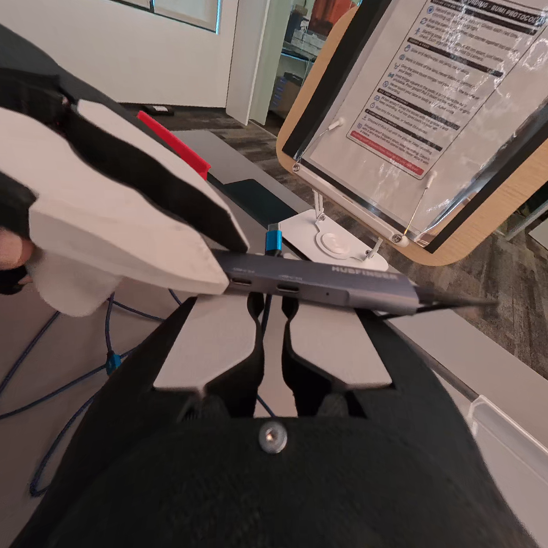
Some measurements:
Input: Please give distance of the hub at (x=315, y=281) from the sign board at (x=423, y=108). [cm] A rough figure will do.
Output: About 35 cm.
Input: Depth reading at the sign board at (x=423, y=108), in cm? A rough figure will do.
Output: About 30 cm.
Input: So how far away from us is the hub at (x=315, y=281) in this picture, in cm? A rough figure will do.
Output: About 9 cm.
